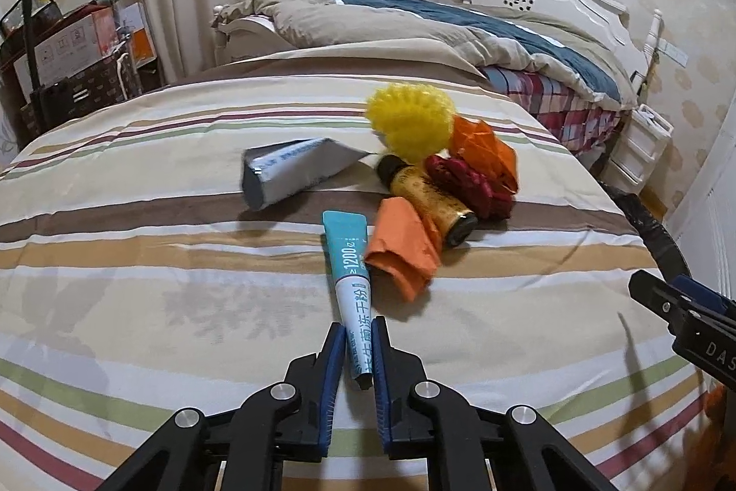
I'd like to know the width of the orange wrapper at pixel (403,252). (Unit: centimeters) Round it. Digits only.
4

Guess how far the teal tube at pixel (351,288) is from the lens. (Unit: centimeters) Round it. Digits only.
13

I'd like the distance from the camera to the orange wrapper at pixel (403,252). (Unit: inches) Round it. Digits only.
6

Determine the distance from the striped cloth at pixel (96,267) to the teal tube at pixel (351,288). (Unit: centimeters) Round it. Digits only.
16

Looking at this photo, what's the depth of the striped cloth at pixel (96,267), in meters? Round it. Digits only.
0.15

